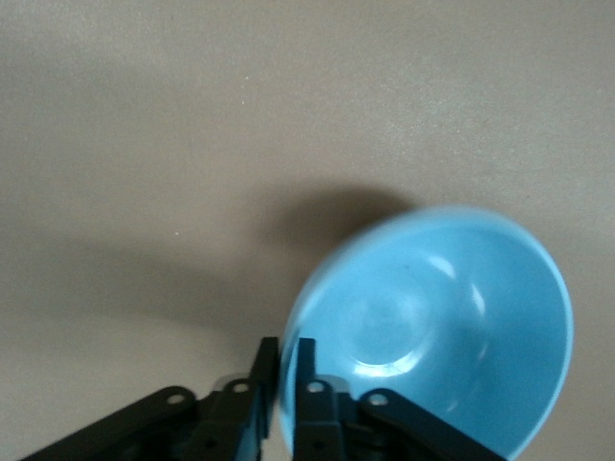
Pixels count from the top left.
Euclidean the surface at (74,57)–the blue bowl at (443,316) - 20.0 centimetres
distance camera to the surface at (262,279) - 18.4 centimetres
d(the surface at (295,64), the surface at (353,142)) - 4.1 centimetres
